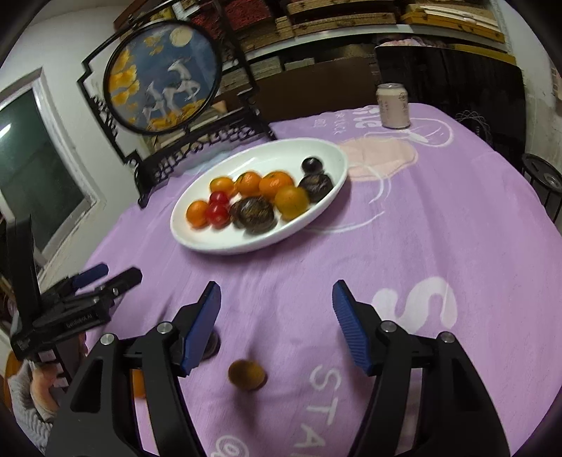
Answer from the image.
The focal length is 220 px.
Distance of pixel (165, 316) from the lens?
Answer:
About 20.1cm
Pixel (293, 301) — depth?
Answer:
About 17.4cm
Compute the depth of pixel (370, 176) in camera coordinates.
Answer:
About 26.1cm
Of the two, pixel (202, 329) and pixel (107, 158), which is closest to the camera?
Answer:
Pixel (202, 329)
depth of pixel (214, 230)
Answer:
About 27.2cm
what is distance between pixel (370, 176) and pixel (202, 329)
Answer:
About 26.1cm
Work out how far pixel (290, 132) is from the camera's viewpoint.
Answer:
About 49.1cm
